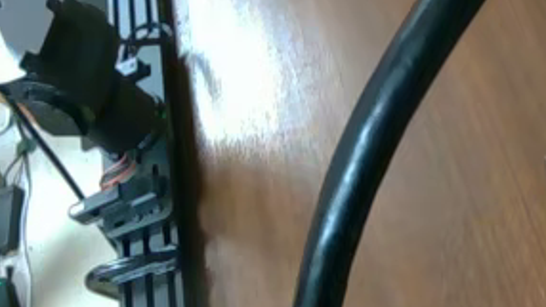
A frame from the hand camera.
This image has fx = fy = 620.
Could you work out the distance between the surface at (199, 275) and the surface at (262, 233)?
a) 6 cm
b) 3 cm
a)

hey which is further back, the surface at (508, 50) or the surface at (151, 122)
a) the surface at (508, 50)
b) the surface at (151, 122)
b)

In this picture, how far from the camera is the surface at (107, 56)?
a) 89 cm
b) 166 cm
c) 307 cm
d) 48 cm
d)

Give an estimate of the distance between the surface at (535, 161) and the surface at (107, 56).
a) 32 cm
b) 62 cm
a)

